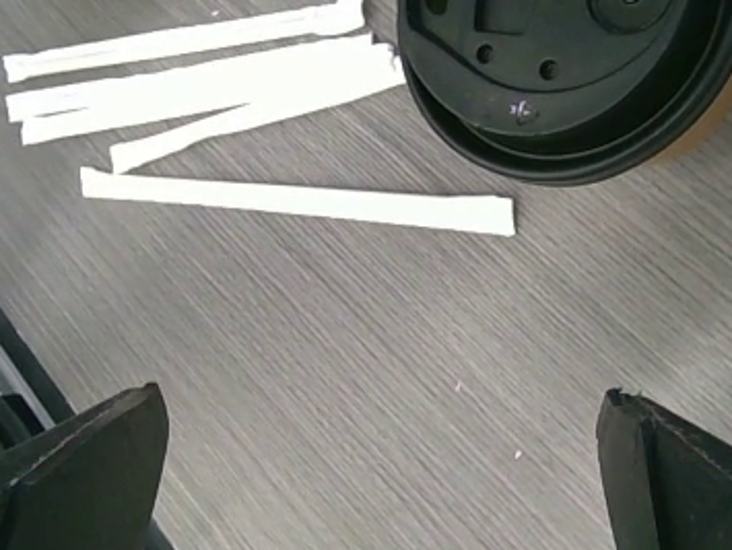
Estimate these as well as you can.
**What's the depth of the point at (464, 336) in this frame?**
312 mm

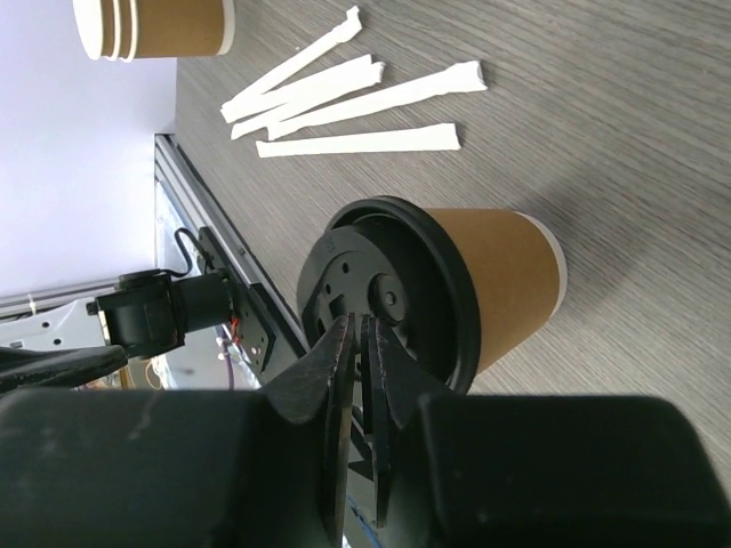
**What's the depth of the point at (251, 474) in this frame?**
41 mm

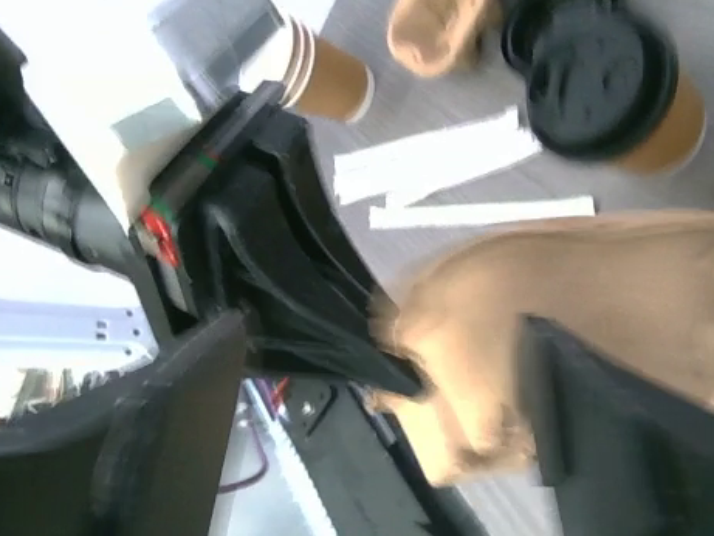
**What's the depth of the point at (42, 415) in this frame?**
85 mm

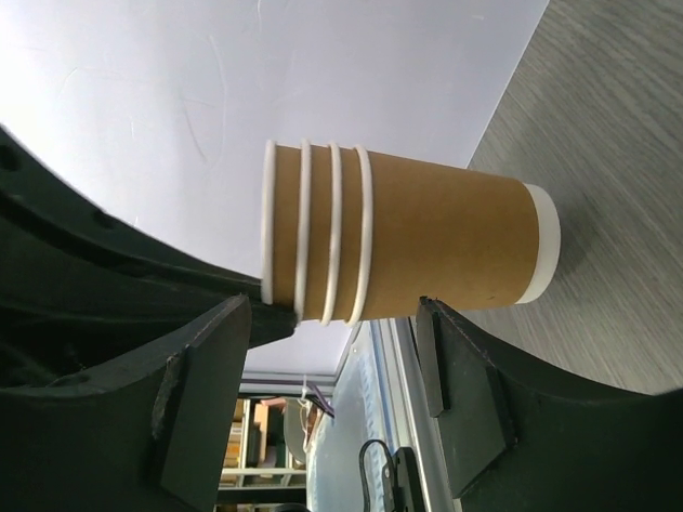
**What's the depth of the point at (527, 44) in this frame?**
266 mm

